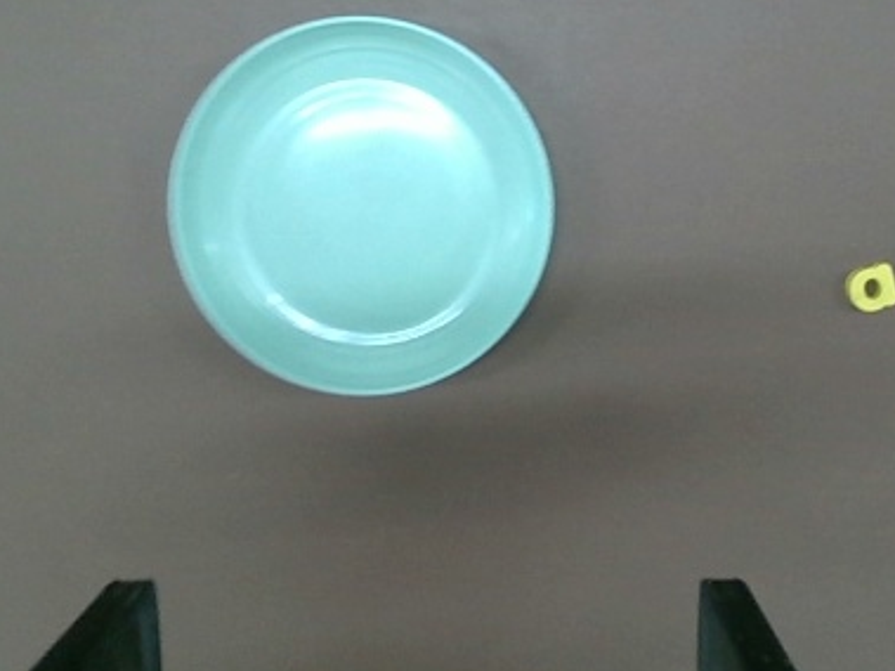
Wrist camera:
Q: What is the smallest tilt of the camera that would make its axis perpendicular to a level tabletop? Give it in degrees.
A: 12
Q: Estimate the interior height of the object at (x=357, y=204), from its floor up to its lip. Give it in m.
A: 0.020
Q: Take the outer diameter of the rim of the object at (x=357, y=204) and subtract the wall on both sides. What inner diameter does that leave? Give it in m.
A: 0.187
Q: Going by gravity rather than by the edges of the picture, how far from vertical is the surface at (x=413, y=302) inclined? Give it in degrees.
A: 88
